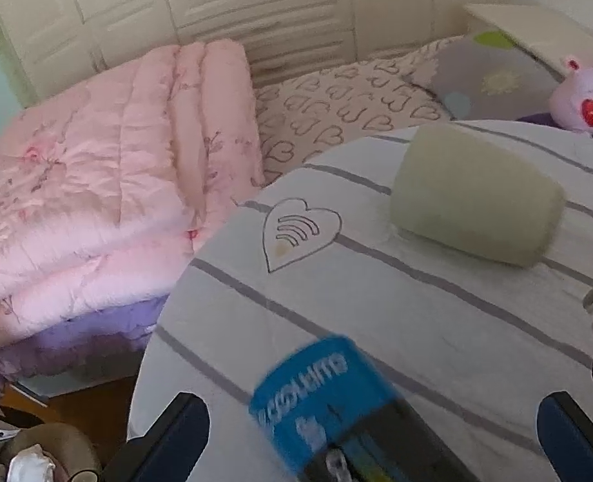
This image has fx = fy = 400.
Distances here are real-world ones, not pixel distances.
Measured point to point, pixel column 212, row 54 and pixel column 512, row 306 are 124.7 centimeters apart.
Measured point to point, pixel column 429, row 270 and pixel column 196, row 125 are 75.1 centimeters apart.
distance from pixel column 415, row 90 to pixel column 466, row 47 is roughly 22.1 centimeters
The camera is separated from pixel column 466, row 47 by 105.1 centimeters.
Looking at pixel column 196, row 125 and pixel column 415, row 90, the camera sits closer to pixel column 196, row 125.
Of pixel column 212, row 54 and pixel column 429, row 270, nearest the camera position is pixel column 429, row 270.
